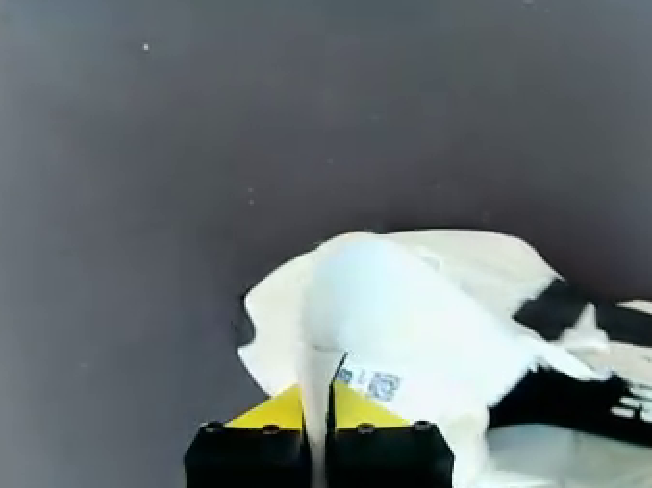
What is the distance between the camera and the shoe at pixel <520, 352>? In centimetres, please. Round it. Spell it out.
Fourteen centimetres
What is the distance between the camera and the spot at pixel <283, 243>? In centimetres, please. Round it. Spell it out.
Twenty-two centimetres
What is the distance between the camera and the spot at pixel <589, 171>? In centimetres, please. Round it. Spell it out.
Nineteen centimetres
